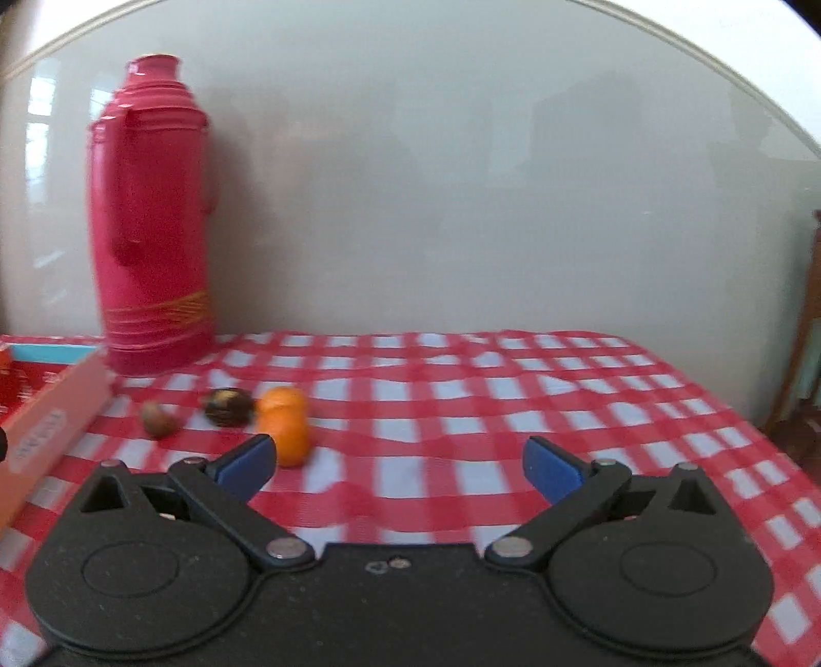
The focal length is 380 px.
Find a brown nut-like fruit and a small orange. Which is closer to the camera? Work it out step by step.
Brown nut-like fruit: pixel (229, 406), depth ≈ 27.0 cm
Small orange: pixel (286, 425), depth ≈ 23.4 cm
Depths: 23.4 < 27.0
Answer: small orange
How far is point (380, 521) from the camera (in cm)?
20.5
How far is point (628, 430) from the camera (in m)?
0.29
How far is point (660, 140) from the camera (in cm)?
42.6
